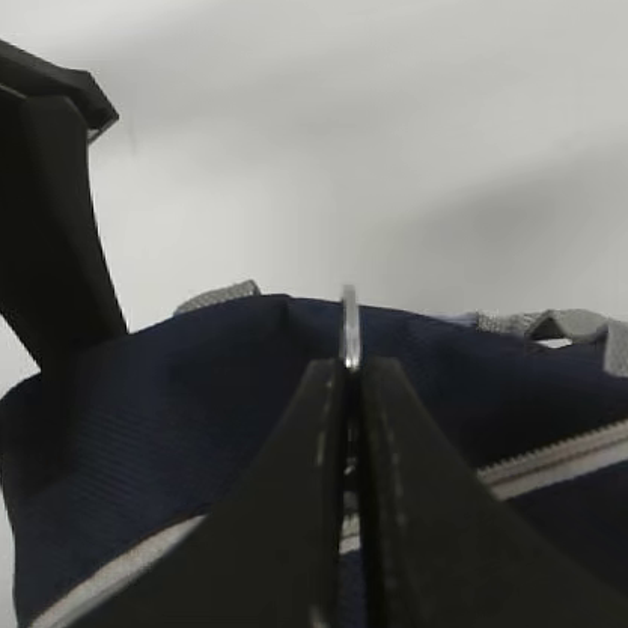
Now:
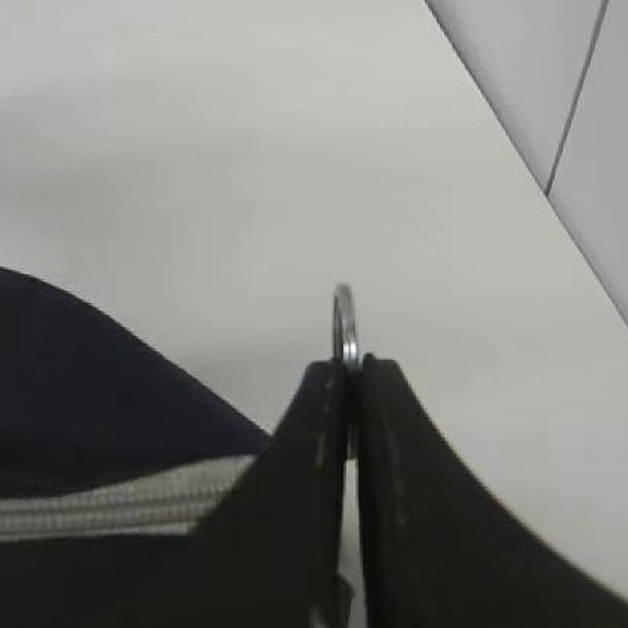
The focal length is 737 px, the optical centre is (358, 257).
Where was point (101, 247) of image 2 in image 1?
[370, 143]
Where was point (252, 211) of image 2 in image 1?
[516, 78]
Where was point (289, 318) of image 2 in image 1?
[587, 192]
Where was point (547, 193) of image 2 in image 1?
out of view
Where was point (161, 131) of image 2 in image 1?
[395, 3]
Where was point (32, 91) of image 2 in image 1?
out of view
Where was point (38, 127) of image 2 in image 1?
[270, 22]
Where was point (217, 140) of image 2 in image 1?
[457, 2]
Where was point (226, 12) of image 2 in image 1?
out of view
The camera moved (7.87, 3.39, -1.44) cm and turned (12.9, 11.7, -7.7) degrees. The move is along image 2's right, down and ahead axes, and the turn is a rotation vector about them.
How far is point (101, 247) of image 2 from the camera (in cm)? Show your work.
In image 1: (370, 143)
Lens distortion: small
Without the rotation = (370, 143) rotated by (-12.9, -11.7, 7.7) degrees = (222, 302)
Shift in x = 222 − 101 = 121 px
Pixels from centre = 222 − 358 = -136 px
Depth = (focal length × move right − pixels from centre × move ahead) / shift = (737 × 7.87 − (-136) × (-1.44)) / 121 = (5800.19 − 195.84) / 121 = 5604.35 / 121 = 46.3 cm
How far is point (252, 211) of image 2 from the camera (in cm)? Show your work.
In image 1: (516, 78)
Lens distortion: small
Without the rotation = (516, 78) rotated by (-12.9, -11.7, 7.7) degrees = (371, 261)
Shift in x = 371 − 252 = 119 px
Pixels from centre = 371 − 358 = 13 px
Depth = (focal length × move right − pixels from centre × move ahead) / shift = (737 × 7.87 − 13 × (-1.44)) / 119 = (5800.19 − (-18.72)) / 119 = 5818.91 / 119 = 48.9 cm
